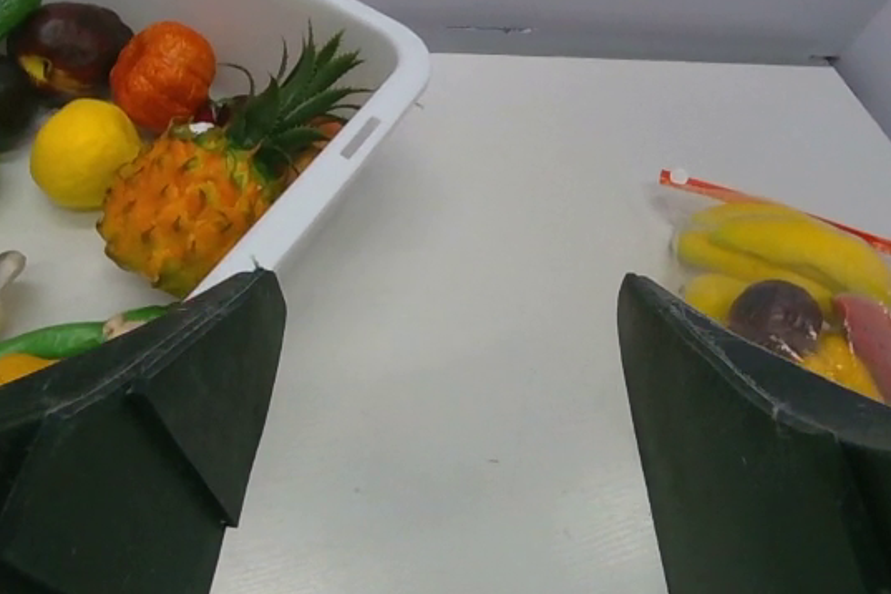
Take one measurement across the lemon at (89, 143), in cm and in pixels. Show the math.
Actual span ≈ 7.1 cm
Edge pixels: (48, 195), (119, 107)
Span in the image = √((119 - 48)² + (195 - 107)²) = 113 px
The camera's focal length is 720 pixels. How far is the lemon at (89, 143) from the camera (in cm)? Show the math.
Distance = focal length × actual span / span in the image = 720 × 7.1 / 113 = 45.2 cm
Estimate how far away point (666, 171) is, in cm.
68.9
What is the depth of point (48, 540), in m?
0.070
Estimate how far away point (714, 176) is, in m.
0.711
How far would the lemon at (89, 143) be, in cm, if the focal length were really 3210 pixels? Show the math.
Distance = focal length × actual span / span in the image = 3210 × 7.1 / 113 = 201.7 cm
